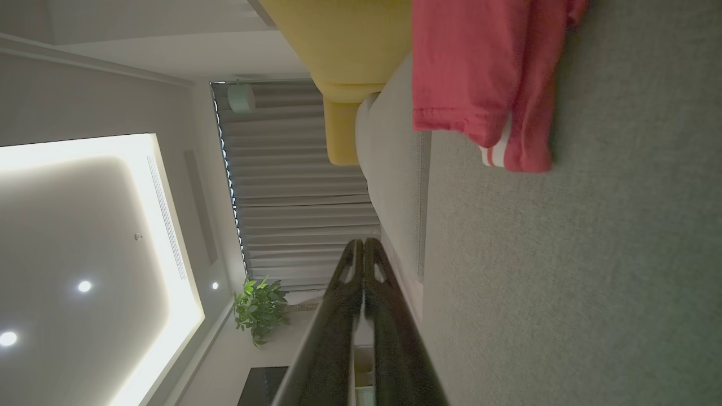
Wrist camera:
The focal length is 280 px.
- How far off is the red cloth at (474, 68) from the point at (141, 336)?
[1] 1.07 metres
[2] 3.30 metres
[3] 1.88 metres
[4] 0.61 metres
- [2]
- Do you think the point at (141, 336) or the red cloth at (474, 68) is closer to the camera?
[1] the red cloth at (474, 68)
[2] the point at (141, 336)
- [1]
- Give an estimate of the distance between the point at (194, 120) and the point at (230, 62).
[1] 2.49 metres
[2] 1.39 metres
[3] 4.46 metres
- [2]
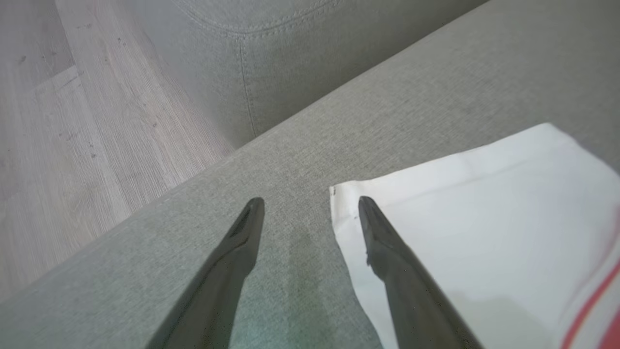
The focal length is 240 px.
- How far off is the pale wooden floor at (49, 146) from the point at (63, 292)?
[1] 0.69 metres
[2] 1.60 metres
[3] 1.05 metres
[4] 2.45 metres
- [1]
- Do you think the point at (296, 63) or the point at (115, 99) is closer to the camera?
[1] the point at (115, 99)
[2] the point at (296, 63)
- [2]
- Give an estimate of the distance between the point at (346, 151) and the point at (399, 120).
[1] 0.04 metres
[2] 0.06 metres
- [1]
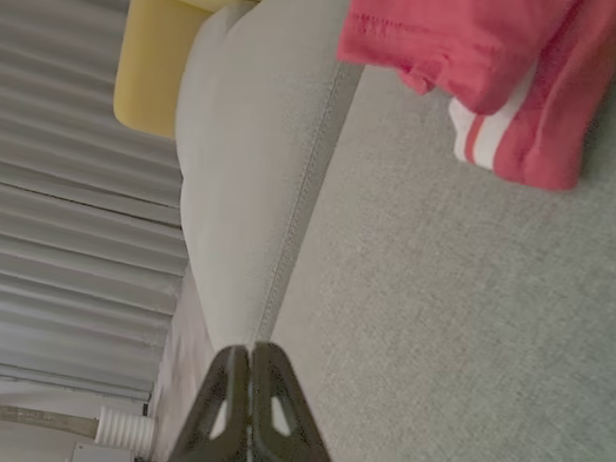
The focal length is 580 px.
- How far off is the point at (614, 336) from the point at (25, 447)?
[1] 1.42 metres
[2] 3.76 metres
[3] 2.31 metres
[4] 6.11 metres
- [2]
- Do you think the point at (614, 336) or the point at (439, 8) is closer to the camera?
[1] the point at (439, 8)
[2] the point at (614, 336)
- [2]
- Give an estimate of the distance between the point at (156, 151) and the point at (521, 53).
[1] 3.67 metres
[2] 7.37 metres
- [1]
